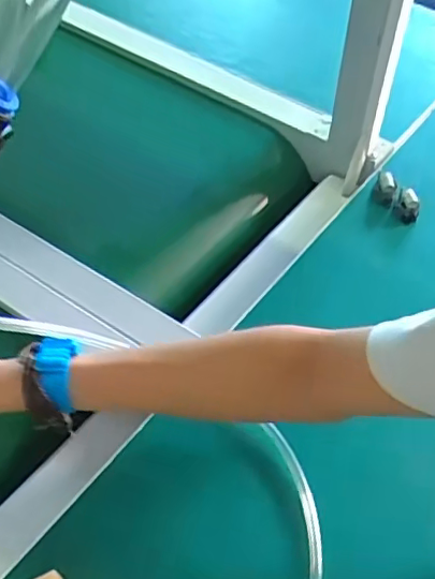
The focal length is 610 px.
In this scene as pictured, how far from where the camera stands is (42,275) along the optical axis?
0.608 m

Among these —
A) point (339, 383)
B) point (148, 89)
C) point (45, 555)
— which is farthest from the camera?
point (148, 89)

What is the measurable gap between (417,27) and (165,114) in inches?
13.26

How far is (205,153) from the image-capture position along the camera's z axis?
2.730 ft

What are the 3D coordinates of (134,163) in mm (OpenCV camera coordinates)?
(-113, -165, 903)

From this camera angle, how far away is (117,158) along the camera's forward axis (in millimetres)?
910

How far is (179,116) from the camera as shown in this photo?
822 mm

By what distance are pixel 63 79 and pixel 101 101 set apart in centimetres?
7.5

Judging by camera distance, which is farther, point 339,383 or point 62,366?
point 62,366

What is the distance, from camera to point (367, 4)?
2.776 ft

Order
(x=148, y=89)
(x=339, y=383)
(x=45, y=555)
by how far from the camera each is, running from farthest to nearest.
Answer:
(x=148, y=89) > (x=45, y=555) > (x=339, y=383)

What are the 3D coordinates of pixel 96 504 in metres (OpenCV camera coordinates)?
(-0.094, 0.166, 0.454)

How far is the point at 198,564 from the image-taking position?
42.8 centimetres

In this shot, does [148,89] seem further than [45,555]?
Yes

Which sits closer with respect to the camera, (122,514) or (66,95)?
(122,514)

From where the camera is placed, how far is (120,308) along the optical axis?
57.6 centimetres

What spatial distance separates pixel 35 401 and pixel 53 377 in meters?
0.025

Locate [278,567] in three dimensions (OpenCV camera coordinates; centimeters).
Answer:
(4.5, 20.5, 42.2)

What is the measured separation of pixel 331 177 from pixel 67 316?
14.04 inches

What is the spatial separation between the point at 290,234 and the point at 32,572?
423 mm

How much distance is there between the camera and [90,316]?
57.6cm

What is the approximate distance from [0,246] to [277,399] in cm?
36.0

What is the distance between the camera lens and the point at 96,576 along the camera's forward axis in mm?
418
